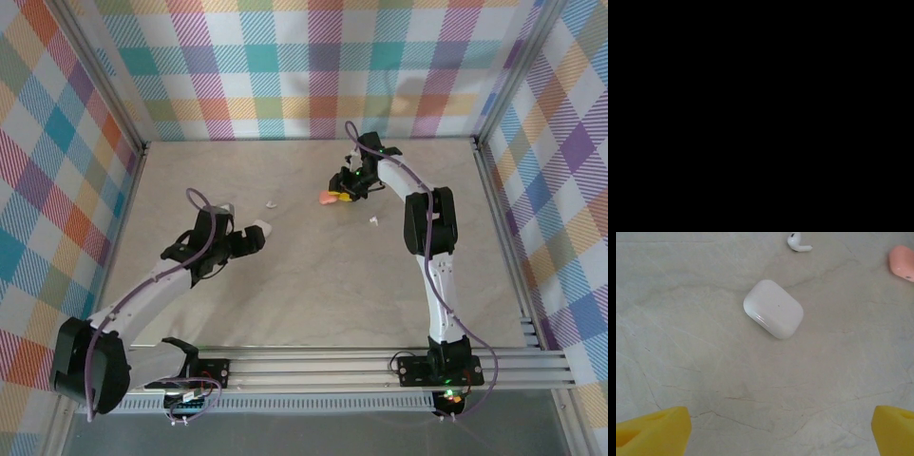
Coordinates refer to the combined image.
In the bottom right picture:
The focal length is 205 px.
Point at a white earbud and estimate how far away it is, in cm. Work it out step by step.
Position in the image: (798, 243)
Opposite edges: (790, 234), (804, 251)
Span in pixels = √((804 − 790)² + (251 − 234)²) = 22 px
Physical span ≈ 2.5 cm
Depth = focal length × physical span ÷ span in pixels = 205 × 2.5 ÷ 22 = 23.3 cm
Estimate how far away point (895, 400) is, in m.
0.264
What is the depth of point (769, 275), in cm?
22.4
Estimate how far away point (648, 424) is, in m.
0.074
